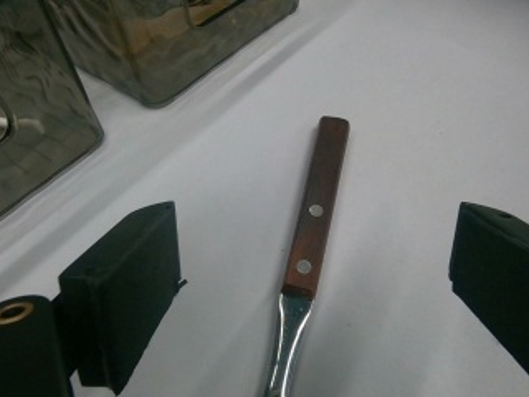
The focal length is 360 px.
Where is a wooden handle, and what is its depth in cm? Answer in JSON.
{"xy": [305, 260], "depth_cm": 14.1}
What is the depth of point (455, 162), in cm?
18.7
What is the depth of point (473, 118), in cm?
20.8
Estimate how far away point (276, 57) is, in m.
0.231
